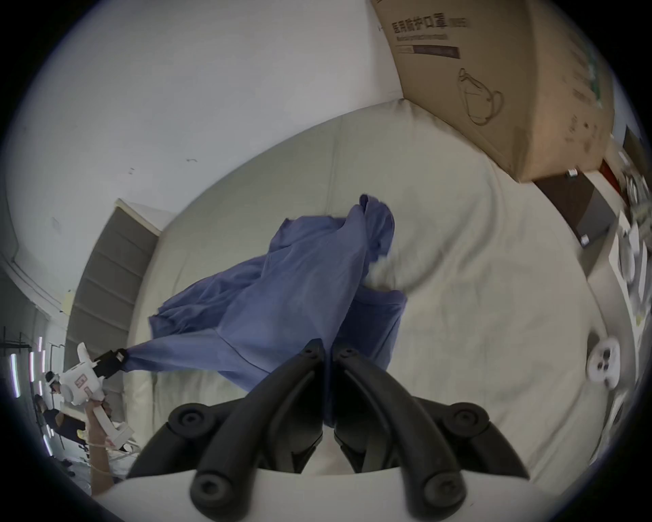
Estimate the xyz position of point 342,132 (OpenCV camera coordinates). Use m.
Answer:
(0.050, -0.391, 0.502)

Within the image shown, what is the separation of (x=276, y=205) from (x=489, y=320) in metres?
0.449

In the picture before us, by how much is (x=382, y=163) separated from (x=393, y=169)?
34mm

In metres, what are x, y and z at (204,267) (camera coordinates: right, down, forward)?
(-0.314, 0.016, 0.438)

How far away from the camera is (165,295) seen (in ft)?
1.607

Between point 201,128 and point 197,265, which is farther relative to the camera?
point 201,128

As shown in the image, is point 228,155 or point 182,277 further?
point 228,155

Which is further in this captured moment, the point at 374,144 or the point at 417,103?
the point at 417,103

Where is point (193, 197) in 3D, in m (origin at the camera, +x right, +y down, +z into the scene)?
(-0.691, -0.331, 0.815)

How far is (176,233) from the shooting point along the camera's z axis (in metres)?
0.704

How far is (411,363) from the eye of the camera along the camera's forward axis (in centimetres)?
18.3

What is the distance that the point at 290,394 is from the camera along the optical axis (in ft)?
0.198

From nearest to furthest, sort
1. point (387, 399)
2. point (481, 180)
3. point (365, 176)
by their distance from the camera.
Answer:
point (387, 399), point (481, 180), point (365, 176)

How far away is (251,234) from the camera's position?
41.1cm

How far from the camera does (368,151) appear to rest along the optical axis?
15.81 inches

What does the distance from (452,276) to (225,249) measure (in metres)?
0.461

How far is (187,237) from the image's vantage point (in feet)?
1.964

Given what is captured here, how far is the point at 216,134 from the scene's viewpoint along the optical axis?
23.30 inches

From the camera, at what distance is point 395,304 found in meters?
0.215

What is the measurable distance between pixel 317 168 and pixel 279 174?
0.423 feet

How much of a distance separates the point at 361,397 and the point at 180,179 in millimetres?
1078

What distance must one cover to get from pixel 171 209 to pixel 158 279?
48.9cm

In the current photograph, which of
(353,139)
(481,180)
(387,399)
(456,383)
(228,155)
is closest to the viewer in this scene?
(387,399)
